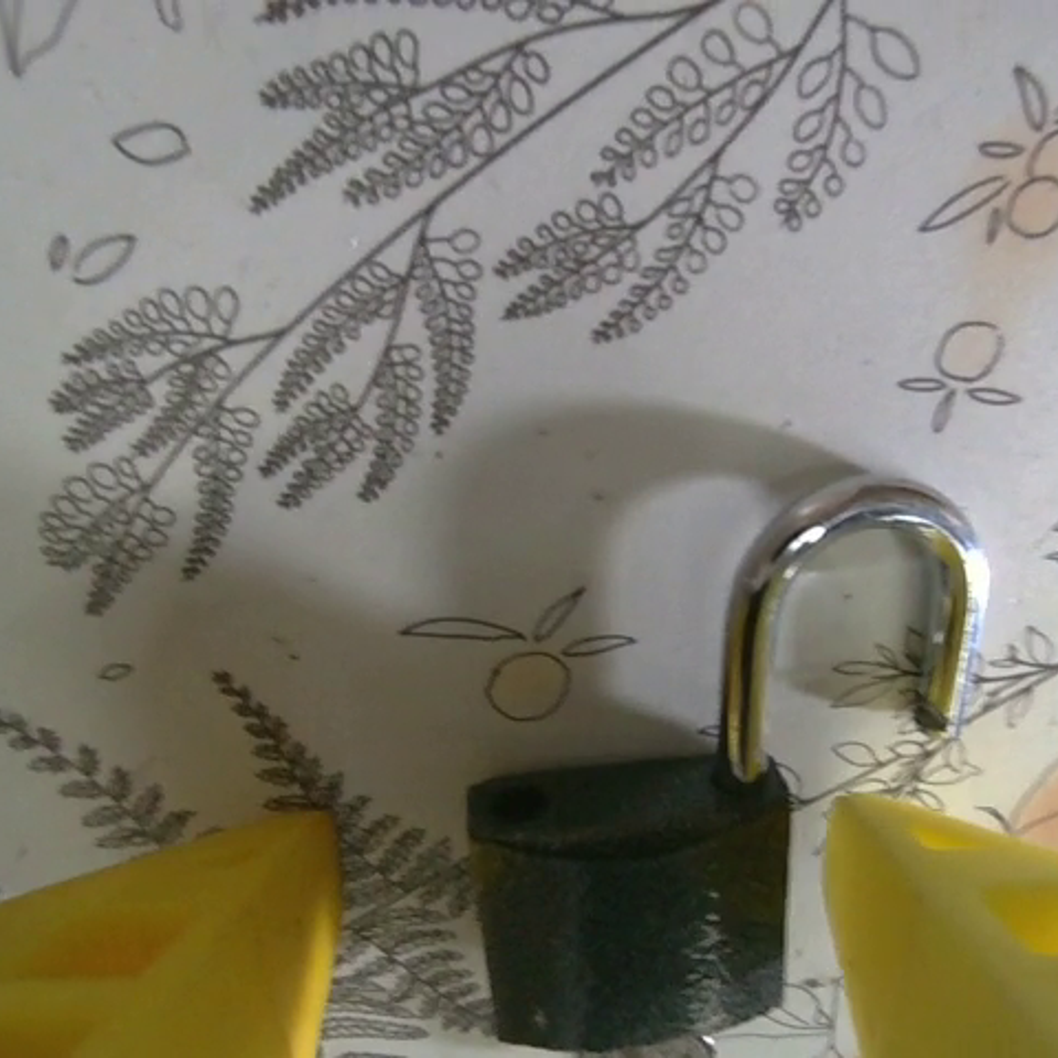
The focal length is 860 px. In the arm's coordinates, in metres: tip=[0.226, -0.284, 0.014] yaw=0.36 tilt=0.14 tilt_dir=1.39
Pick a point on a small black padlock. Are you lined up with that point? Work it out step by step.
Small black padlock: pixel (629, 893)
Spot straight below the gripper: (586, 844)
Offset right in the image: about 0.003 m
Offset up in the image: about 0.004 m
Image right, in the arm's axes = (cos(yaw), sin(yaw)) = (cos(0.36), sin(0.36)) = (0.936, 0.352)
Image up, in the arm's axes = (-sin(yaw), cos(yaw)) = (-0.352, 0.936)
Move = offset right * image right + offset up * image up = 0.003 * (0.936, 0.352) + 0.004 * (-0.352, 0.936) = (0.001, 0.005) m
Goal = tip + move = (0.226, -0.284) + (0.001, 0.005) = (0.227, -0.279) m
Distance to move = sqrt(0.001^2 + 0.005^2) = 0.005 m
Lined up (within 0.02 m)? 0.005 < 0.02, so yes
